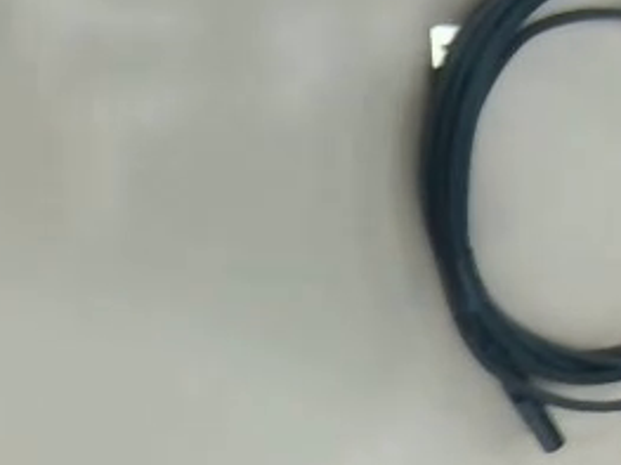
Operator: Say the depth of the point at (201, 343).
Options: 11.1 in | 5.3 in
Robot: 11.1 in
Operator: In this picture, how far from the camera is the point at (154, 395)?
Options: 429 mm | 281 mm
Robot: 281 mm
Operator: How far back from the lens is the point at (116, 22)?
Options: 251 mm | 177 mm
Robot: 251 mm
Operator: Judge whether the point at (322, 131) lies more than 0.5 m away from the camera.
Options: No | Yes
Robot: No
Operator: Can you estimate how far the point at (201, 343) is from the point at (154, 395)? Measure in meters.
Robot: 0.024 m
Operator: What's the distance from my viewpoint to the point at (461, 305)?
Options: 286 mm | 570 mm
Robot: 286 mm
